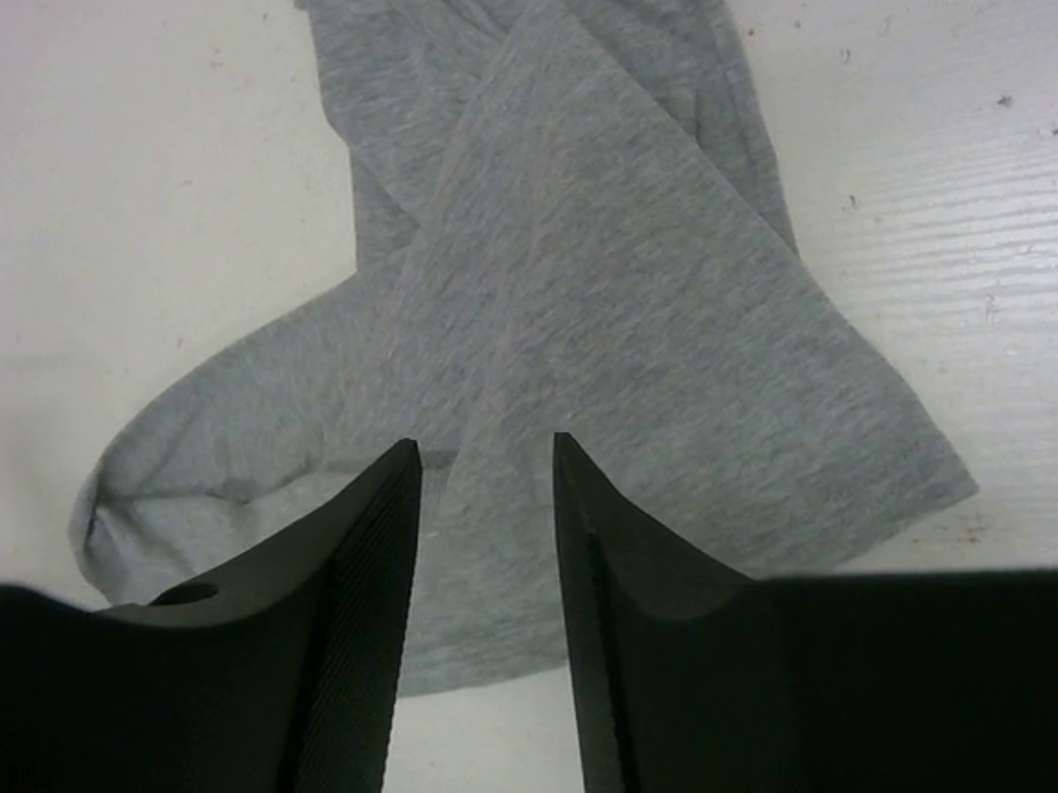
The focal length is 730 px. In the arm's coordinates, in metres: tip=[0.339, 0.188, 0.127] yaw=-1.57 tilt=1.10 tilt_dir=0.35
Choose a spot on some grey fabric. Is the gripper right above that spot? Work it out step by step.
Grey fabric: pixel (582, 267)
Spot straight below the gripper: (676, 446)
Offset right in the picture ≈ -0.029 m
Offset up in the picture ≈ 0.063 m
Picture right, in the arm's axes = (cos(yaw), sin(yaw)) = (cos(-1.57), sin(-1.57)) = (0.001, -1.000)
Picture up, in the arm's axes = (-sin(yaw), cos(yaw)) = (1.000, 0.001)
Move = offset right × picture right + offset up × picture up = -0.029 × (0.001, -1.000) + 0.063 × (1.000, 0.001) = (0.063, 0.029) m
Target = tip + move = (0.339, 0.188) + (0.063, 0.029) = (0.402, 0.217) m
Distance to move = √(0.063² + 0.029²) = 0.069 m
Lined up (within 0.02 m)? 0.069 ≥ 0.02, so no
